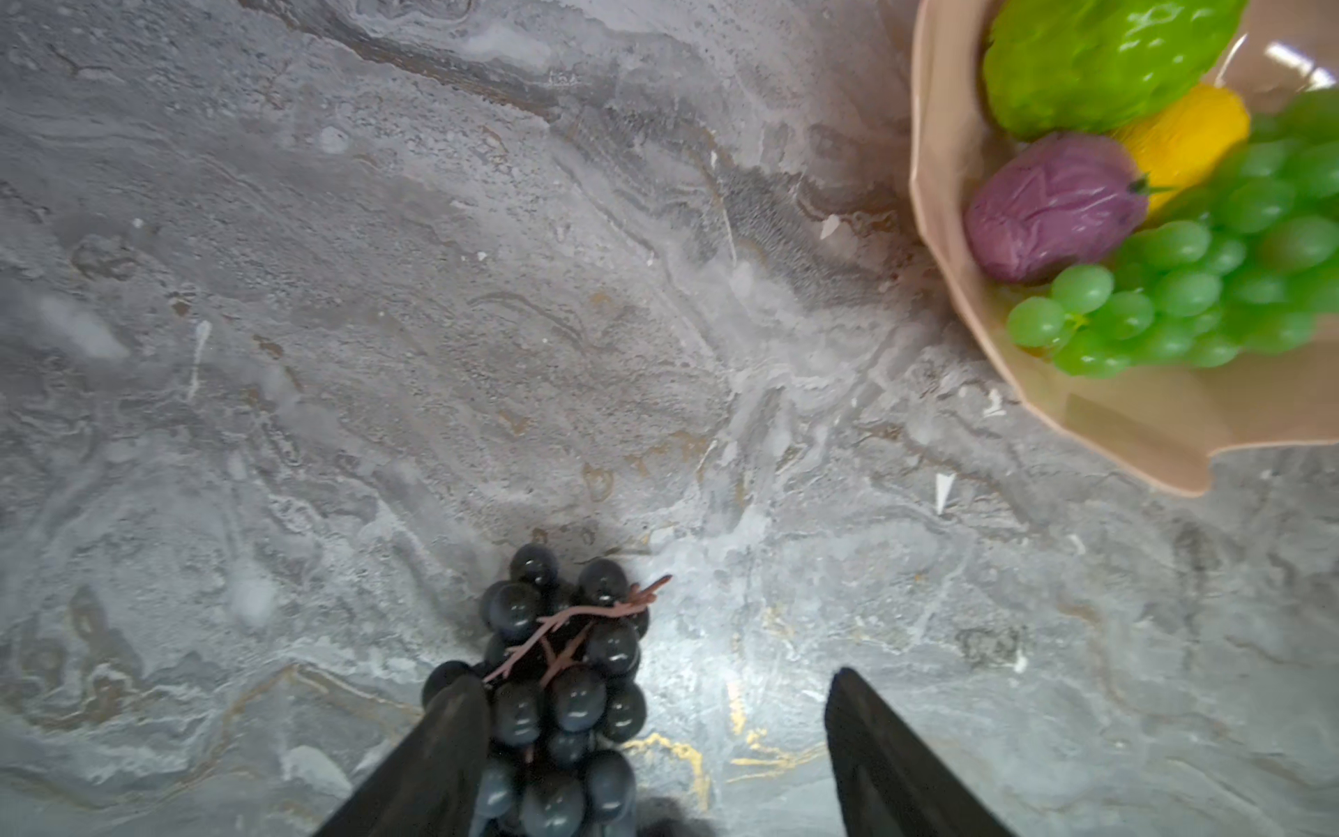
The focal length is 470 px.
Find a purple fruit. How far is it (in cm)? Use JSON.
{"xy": [1062, 204], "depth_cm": 18.4}
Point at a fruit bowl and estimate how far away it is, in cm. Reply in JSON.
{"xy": [1160, 416], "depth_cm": 20.4}
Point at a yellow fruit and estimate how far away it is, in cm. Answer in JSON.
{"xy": [1178, 144], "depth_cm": 19.5}
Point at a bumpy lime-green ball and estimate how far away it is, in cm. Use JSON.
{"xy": [1085, 65], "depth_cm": 17.4}
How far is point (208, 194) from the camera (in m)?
0.182
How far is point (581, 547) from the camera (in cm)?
20.4
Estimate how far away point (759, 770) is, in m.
0.215
